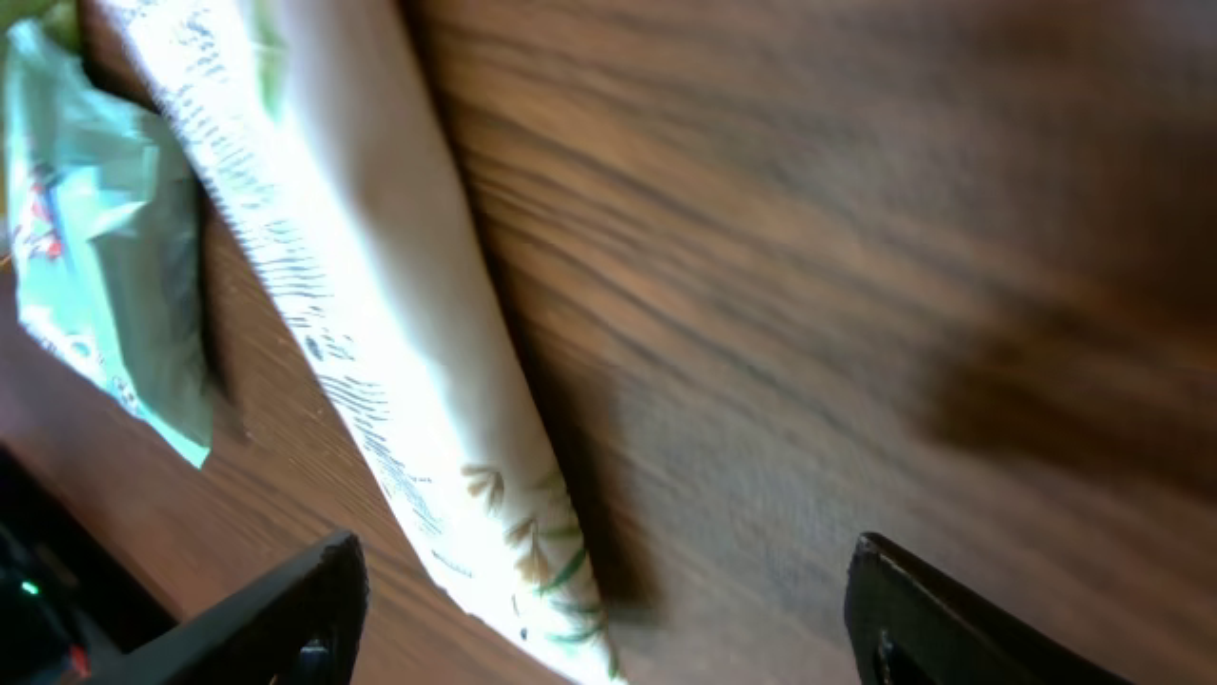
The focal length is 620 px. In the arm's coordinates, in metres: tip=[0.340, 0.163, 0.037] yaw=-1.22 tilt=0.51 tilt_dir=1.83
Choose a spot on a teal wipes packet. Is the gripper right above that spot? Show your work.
Teal wipes packet: at (99, 179)
Where the gripper would land: (707, 433)
Offset right in the picture ≈ -0.177 m
Offset up in the picture ≈ 0.045 m
Picture right, in the arm's axes = (cos(yaw), sin(yaw)) = (cos(-1.22), sin(-1.22)) = (0.344, -0.939)
Picture up, in the arm's axes = (-sin(yaw), cos(yaw)) = (0.939, 0.344)
Move = offset right · picture right + offset up · picture up = -0.177 · (0.344, -0.939) + 0.045 · (0.939, 0.344) = (-0.019, 0.182) m
Target = tip + move = (0.340, 0.163) + (-0.019, 0.182) = (0.321, 0.345) m
Distance to move = √((-0.019)² + 0.182²) = 0.183 m
Lined up (within 0.02 m)? 0.183 ≥ 0.02, so no
